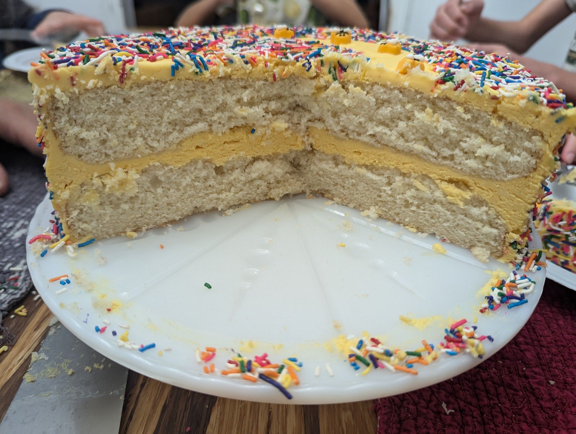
**What's the span of the white cake stand seen at (273, 296) along its longest direction?**
about 228mm

**please estimate depth for the white cake stand seen at (273, 296)**
about 224mm

